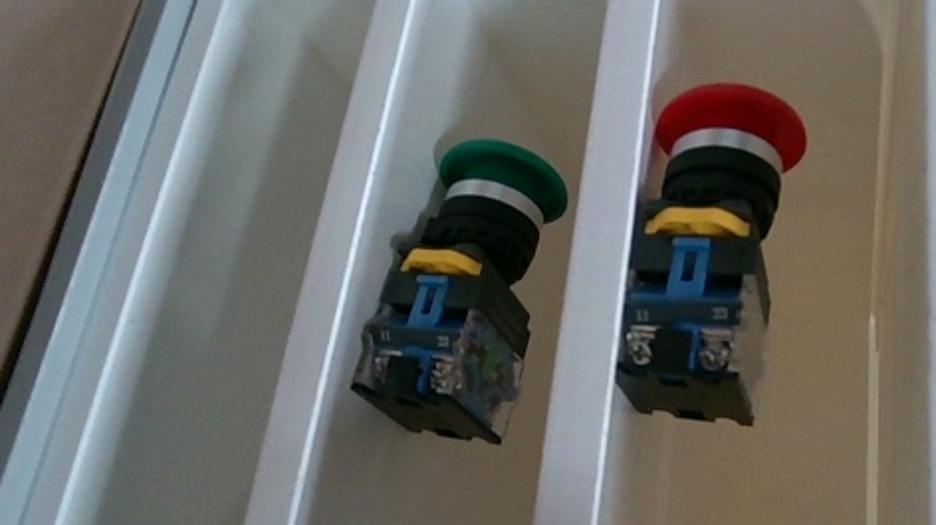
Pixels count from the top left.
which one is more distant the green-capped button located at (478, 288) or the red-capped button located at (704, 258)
the green-capped button

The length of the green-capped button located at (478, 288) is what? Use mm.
79 millimeters

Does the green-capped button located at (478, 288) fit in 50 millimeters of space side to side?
yes

